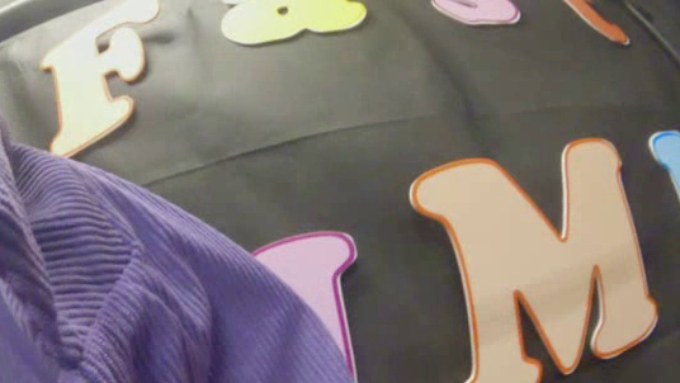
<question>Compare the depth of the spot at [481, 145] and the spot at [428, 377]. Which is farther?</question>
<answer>the spot at [481, 145]</answer>
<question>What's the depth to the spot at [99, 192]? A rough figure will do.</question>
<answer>12 cm</answer>
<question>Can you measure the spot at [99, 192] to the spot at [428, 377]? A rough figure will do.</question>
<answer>41 cm</answer>
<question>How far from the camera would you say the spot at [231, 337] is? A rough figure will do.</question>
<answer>13 cm</answer>
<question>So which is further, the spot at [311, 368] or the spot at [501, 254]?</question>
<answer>the spot at [501, 254]</answer>
